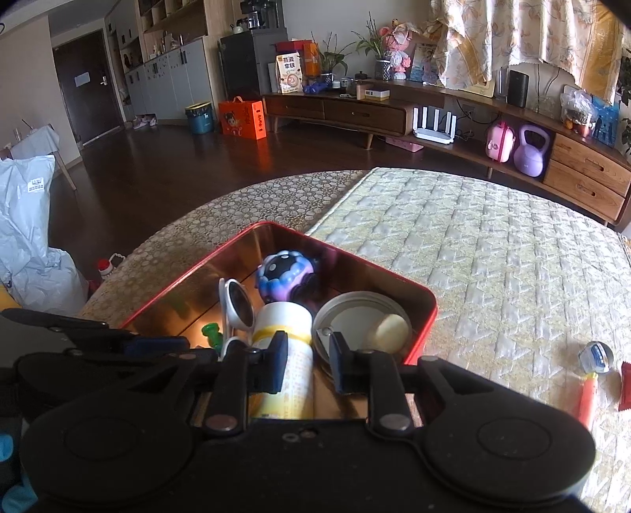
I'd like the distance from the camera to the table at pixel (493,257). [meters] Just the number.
0.305
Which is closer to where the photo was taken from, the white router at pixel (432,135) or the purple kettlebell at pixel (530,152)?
purple kettlebell
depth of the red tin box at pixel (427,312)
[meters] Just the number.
0.198
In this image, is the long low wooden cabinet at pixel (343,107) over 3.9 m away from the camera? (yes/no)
no
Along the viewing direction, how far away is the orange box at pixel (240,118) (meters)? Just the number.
2.069
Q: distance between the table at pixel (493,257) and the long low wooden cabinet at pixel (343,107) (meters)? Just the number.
1.672
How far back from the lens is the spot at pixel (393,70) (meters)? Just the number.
1.465
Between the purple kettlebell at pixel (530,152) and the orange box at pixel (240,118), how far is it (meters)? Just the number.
2.023
